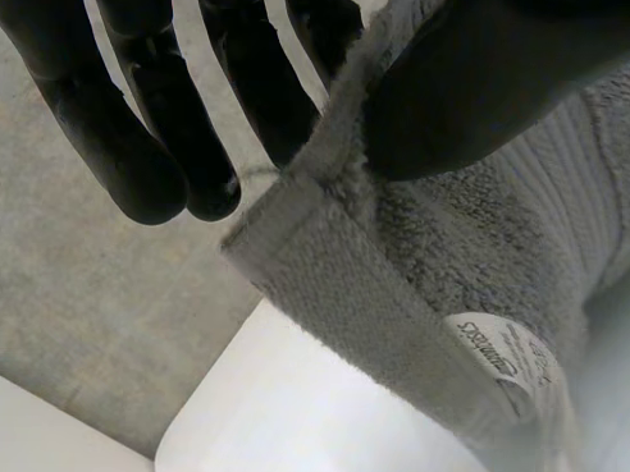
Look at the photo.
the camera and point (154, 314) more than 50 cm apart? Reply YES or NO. YES
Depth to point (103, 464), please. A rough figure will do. 61 cm
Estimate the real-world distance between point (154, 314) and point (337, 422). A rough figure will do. 37 cm
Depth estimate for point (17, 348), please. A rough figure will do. 63 cm
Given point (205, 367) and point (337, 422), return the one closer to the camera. point (337, 422)
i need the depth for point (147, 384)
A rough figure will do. 70 cm
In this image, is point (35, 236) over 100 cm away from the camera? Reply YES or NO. NO
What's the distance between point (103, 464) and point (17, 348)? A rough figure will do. 19 cm
